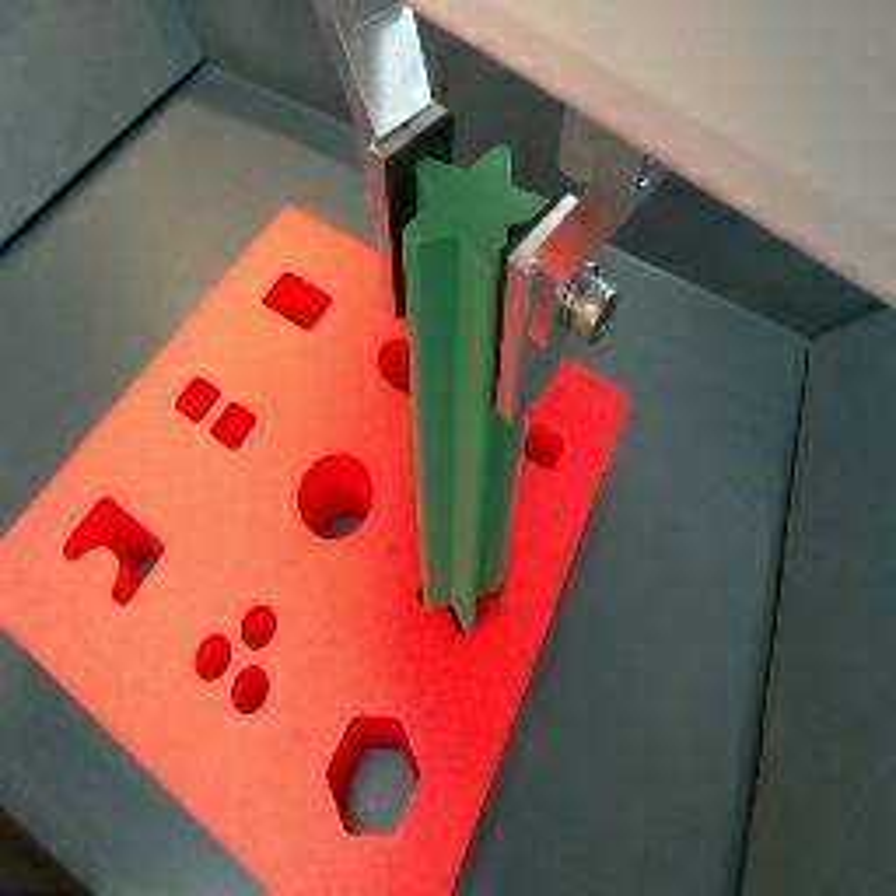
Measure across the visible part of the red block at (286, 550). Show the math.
Real span ≈ 22.5 cm
Edge pixels: (87, 437), (523, 684)
Span in the image = sqrt((523 - 87)^2 + (684 - 437)^2) = 501 px
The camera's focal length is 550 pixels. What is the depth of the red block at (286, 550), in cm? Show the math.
Distance = focal length * real span / span in the image = 550 * 22.5 / 501 = 24.7 cm
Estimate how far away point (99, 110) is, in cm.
43.1
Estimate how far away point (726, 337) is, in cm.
37.4
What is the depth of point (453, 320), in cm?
13.9
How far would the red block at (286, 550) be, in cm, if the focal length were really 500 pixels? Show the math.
Distance = focal length * real span / span in the image = 500 * 22.5 / 501 = 22.5 cm
